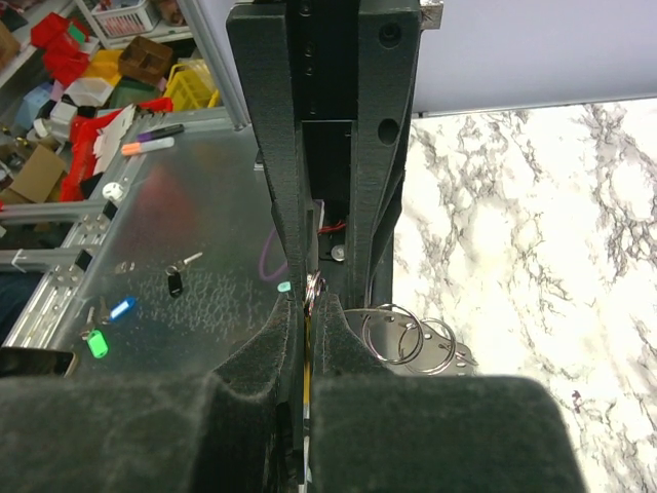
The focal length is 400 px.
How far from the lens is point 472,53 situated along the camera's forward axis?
722 millimetres

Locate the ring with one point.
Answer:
[314,290]

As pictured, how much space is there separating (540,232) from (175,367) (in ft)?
1.829

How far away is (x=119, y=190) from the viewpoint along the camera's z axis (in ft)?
2.641

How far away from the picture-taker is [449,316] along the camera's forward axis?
53.2 cm

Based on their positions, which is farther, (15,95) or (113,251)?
(15,95)

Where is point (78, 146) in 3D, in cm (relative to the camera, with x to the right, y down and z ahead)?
(-82.7, -33.7, 130.1)

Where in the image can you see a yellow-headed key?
[307, 365]

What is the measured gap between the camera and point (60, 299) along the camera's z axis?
0.685m

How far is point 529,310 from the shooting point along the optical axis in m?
0.515

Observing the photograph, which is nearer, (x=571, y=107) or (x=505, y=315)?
(x=505, y=315)

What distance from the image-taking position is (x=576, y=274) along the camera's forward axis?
530mm

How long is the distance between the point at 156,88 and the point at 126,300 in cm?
189.7

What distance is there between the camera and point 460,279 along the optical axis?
0.560m

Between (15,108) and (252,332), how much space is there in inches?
91.14

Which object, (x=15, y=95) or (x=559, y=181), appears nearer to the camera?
(x=559, y=181)

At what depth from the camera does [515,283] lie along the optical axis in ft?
1.773

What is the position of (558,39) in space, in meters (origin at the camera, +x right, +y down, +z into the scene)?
(0.392, -0.362, 0.685)

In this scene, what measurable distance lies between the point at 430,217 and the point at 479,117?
25.5 centimetres
